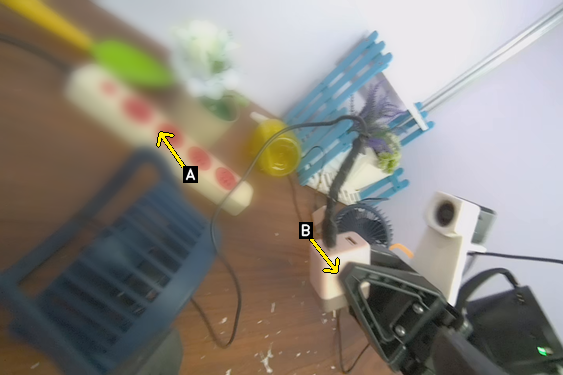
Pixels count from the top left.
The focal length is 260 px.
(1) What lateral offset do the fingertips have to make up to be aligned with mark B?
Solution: 2.4 cm to the right
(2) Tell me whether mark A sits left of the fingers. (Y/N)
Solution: Y
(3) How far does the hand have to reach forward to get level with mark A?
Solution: 28.3 cm
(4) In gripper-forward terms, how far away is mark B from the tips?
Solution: 8.5 cm
